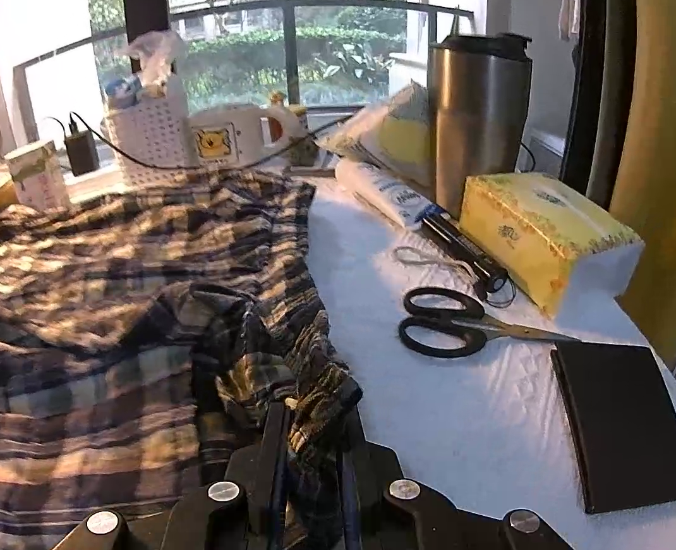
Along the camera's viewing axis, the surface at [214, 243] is 28.4 cm out.
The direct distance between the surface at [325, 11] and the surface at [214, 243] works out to 196.5 cm.
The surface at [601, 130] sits 48.4 cm from the camera.
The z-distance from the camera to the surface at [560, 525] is 12.1 cm.
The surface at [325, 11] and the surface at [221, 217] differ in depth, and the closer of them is the surface at [221, 217].
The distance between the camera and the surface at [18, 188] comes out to 38.6 cm.
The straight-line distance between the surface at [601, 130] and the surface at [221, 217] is 57.6 cm.
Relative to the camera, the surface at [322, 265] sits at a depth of 28.4 cm.
